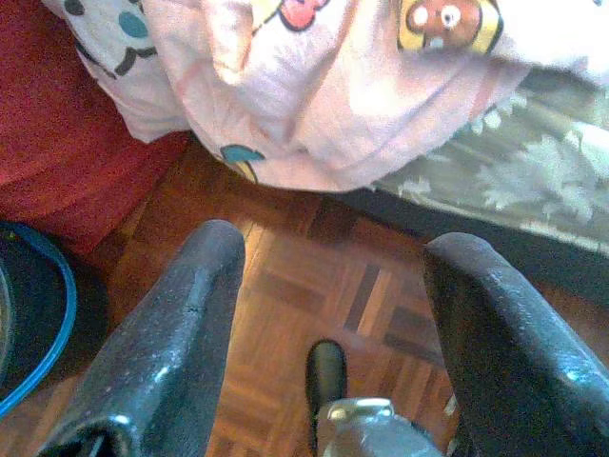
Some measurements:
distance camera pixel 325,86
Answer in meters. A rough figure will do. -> 0.30
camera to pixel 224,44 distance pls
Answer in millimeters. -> 283
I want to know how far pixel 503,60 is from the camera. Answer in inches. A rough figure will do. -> 11
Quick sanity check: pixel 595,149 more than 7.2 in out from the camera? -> yes
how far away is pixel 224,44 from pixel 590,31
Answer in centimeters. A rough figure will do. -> 25
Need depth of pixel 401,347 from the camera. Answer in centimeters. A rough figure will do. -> 66
